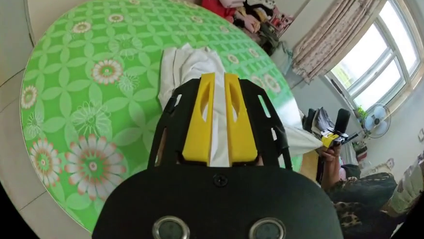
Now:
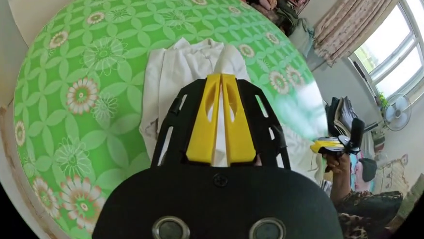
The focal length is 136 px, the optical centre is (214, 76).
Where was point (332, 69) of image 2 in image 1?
[309, 86]
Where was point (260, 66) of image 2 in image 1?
[243, 70]
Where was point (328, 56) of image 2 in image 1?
[305, 74]
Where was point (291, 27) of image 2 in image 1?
[271, 48]
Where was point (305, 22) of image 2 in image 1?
[285, 44]
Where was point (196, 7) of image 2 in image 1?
[195, 23]
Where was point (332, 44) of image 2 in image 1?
[309, 64]
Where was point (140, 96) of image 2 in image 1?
[157, 78]
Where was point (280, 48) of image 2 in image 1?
[260, 60]
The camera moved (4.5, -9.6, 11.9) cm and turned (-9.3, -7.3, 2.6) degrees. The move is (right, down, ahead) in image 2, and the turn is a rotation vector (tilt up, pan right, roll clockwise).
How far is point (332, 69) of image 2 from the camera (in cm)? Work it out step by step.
Match in image 1: (309, 86)
Lens distortion: too large to triangulate
Estimated depth ≈ 164.9 cm
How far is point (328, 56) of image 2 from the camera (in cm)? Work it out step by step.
Match in image 1: (305, 74)
Lens distortion: too large to triangulate
Estimated depth ≈ 154.4 cm
